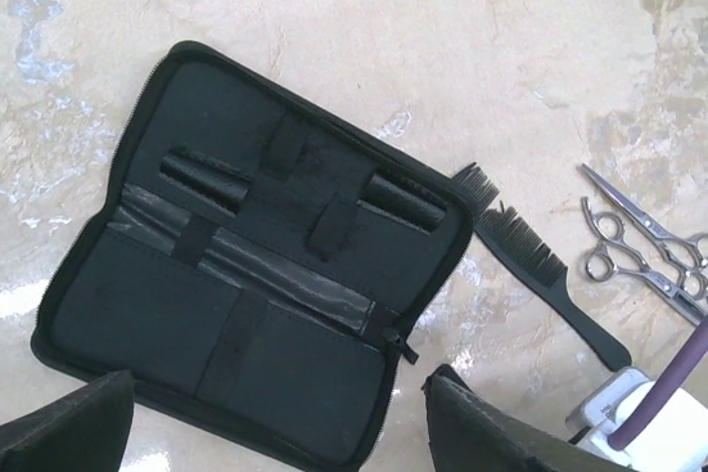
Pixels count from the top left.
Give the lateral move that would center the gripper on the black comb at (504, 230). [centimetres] Close to 15.6 cm to the right.
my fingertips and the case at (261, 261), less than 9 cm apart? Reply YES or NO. NO
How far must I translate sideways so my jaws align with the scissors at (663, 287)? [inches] Close to 11.5 in to the right.
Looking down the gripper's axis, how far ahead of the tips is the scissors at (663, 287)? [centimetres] 18.4 cm ahead.
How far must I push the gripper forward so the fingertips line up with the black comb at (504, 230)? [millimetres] Around 200 mm to go.
